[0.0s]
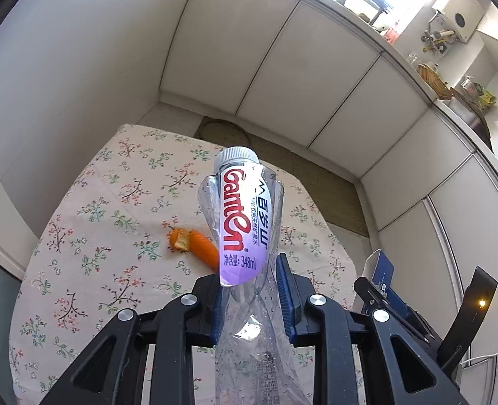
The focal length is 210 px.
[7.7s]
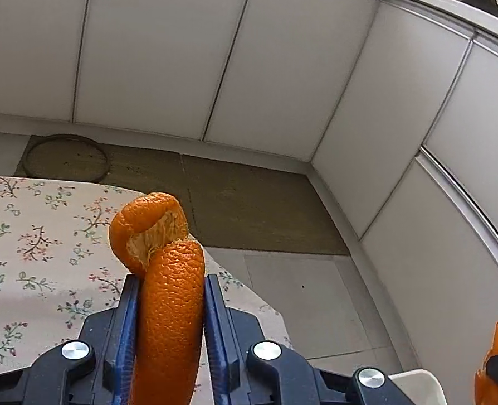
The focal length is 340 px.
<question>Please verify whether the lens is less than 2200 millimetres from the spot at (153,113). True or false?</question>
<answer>true</answer>
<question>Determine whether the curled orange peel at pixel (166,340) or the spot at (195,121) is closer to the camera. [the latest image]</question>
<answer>the curled orange peel at pixel (166,340)</answer>
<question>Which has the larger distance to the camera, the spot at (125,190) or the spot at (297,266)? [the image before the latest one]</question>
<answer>the spot at (297,266)</answer>
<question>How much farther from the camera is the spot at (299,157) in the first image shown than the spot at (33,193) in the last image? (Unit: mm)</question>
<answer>707 millimetres</answer>
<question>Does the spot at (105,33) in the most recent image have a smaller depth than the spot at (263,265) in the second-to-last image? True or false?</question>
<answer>false</answer>
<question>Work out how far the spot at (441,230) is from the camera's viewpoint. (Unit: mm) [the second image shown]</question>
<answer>693 millimetres</answer>
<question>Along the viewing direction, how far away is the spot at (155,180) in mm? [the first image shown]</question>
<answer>344 millimetres</answer>
